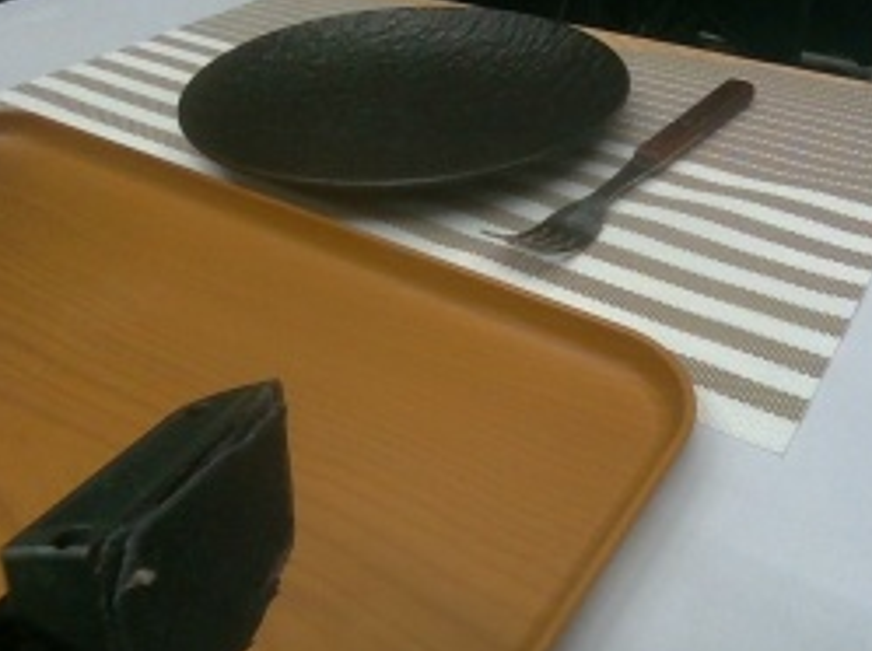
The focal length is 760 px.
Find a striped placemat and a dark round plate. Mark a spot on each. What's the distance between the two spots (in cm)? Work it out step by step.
Striped placemat: at (726, 267), depth ≈ 28.4 cm
Dark round plate: at (400, 96), depth ≈ 38.2 cm
Difference across the image ≈ 17.2 cm
Depth difference = 38.2 - 28.4 = 9.8 cm
Total distance = sqrt(difference across the image^2 + depth difference^2) = sqrt(17.2^2 + 9.8^2) = 19.8 cm
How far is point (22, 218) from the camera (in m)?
0.31
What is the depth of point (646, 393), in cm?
23.0
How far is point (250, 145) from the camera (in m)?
0.33
